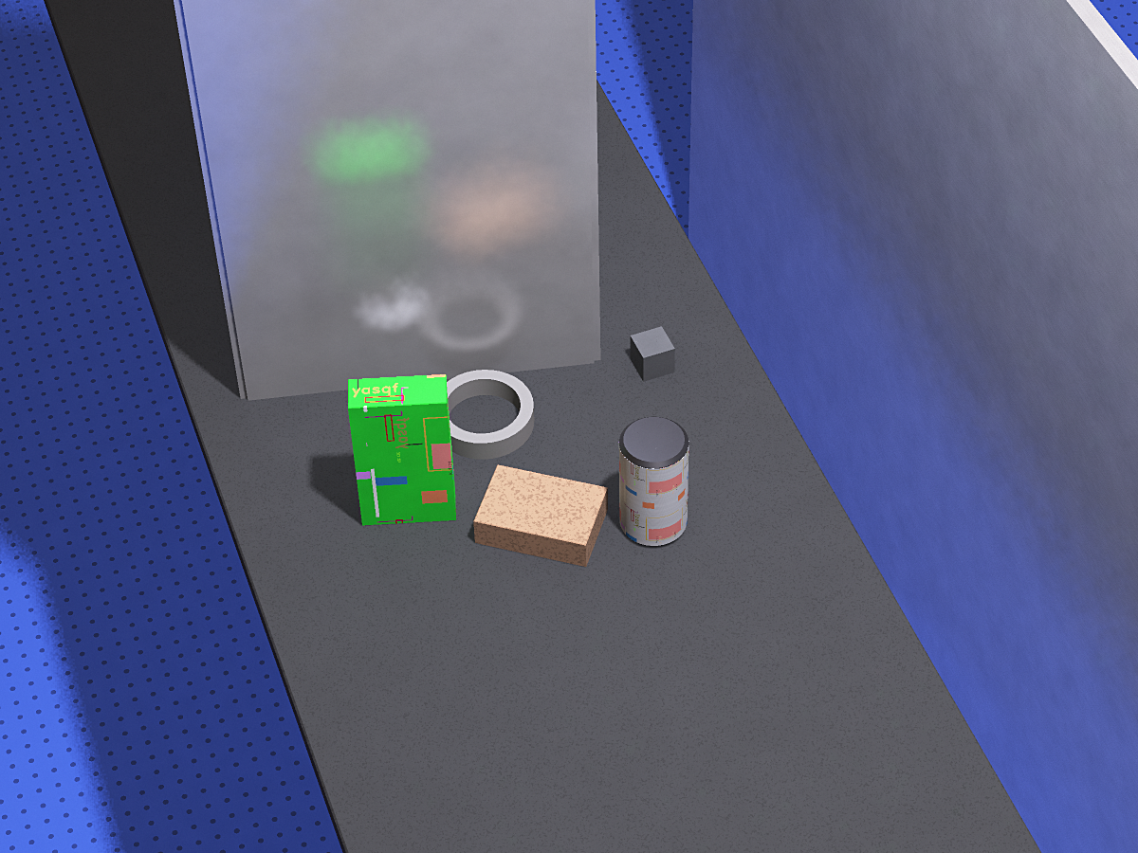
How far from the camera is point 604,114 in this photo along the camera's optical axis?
113.80 inches

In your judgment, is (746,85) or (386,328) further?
(746,85)

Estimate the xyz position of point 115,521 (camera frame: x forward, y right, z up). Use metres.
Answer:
(3.516, -0.632, -0.133)

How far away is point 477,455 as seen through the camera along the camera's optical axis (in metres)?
2.529

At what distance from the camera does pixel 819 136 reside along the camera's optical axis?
3.134 meters

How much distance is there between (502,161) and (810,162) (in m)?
0.877

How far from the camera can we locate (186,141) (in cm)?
287.2

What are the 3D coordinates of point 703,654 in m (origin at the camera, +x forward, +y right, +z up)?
(2.361, 0.126, -0.213)

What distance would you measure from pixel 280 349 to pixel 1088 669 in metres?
0.953

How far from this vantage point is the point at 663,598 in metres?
2.407

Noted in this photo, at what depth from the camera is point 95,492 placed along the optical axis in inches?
139.93

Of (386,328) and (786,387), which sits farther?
(786,387)

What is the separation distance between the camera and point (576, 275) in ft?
8.284

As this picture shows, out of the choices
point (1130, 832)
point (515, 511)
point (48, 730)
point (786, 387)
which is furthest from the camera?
point (786, 387)

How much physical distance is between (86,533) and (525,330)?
3.767 feet

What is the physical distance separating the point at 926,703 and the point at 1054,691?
0.607 metres

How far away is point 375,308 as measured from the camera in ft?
8.275

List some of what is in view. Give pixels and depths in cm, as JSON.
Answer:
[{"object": "can", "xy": [653, 480], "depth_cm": 237.5}, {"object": "cube", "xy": [652, 353], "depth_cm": 257.9}]
